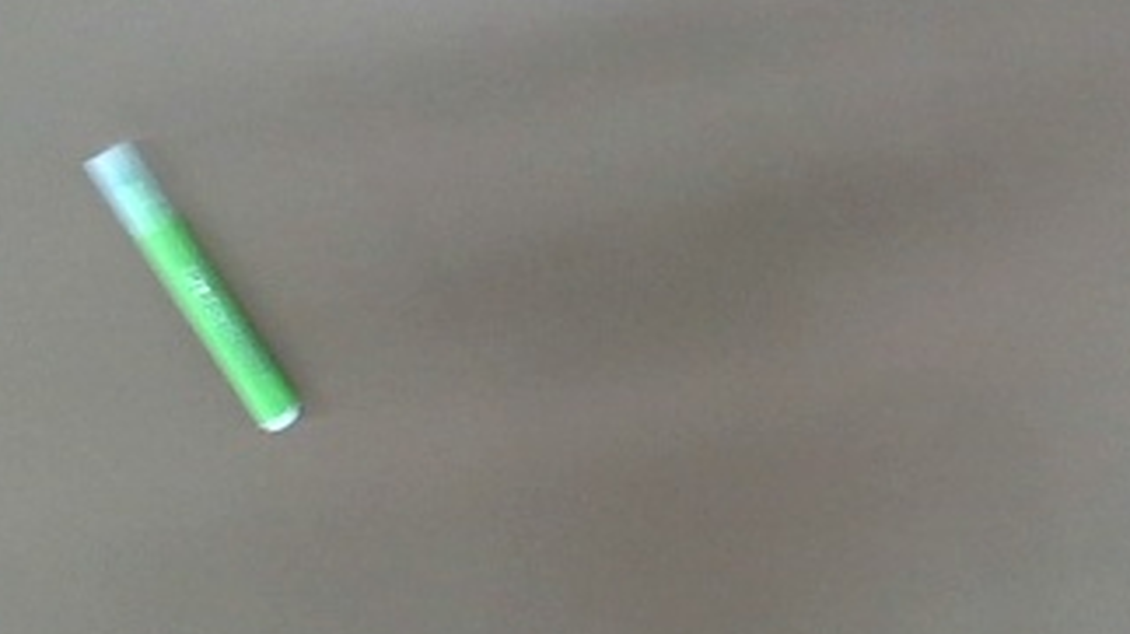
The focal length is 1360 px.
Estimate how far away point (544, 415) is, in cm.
56.9
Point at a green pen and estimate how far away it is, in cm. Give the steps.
Pixel: (120, 169)
Edges: (107, 152), (289, 426)
Apparent size = sqrt((289 - 107)**2 + (426 - 152)**2) = 329 px
Physical size ~ 13.2 cm
Distance = focal length * physical size / apparent size = 1360 * 13.2 / 329 = 54.6 cm
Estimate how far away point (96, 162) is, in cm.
52.6
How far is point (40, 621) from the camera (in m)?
0.597
